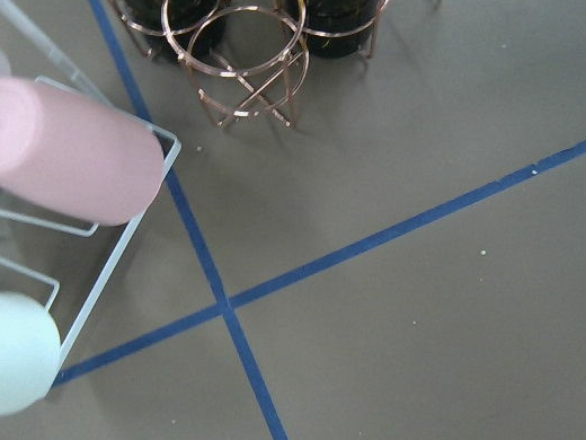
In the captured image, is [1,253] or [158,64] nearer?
[1,253]

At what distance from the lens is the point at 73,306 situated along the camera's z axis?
0.402m

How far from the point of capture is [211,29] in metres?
0.426

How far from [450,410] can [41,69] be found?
427 mm

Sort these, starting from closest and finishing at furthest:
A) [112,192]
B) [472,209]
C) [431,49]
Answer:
[112,192] < [472,209] < [431,49]

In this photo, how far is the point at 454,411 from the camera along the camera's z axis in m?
0.377

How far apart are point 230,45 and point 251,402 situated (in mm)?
288

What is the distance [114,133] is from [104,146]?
0.013 meters

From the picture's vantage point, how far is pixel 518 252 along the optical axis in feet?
1.311

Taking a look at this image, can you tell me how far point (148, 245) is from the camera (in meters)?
0.411

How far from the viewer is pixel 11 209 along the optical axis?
16.55 inches

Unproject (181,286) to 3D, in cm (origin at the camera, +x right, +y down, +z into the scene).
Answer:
(-8.6, 5.1, 40.4)

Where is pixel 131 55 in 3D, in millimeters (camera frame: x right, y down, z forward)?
(-136, -138, 446)

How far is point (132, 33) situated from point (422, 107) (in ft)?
0.806

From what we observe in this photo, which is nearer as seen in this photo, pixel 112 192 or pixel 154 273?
pixel 112 192

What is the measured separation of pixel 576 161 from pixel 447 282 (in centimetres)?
14.2

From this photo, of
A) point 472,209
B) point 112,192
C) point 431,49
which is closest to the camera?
point 112,192

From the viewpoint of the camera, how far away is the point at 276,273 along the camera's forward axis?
0.403m

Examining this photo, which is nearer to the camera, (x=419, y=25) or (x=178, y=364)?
(x=178, y=364)

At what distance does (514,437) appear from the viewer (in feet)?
1.221

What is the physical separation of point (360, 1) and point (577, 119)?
0.203 m

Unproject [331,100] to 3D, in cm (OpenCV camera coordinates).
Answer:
(3.2, -9.7, 43.1)

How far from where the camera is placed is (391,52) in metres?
0.439
